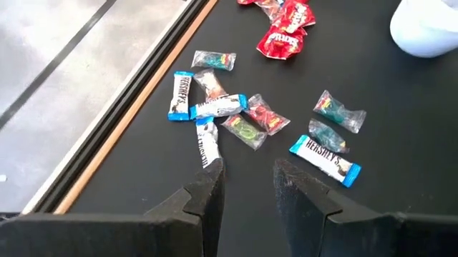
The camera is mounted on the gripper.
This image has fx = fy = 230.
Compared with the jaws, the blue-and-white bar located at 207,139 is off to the left.
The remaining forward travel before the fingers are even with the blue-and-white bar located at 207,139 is nine inches.
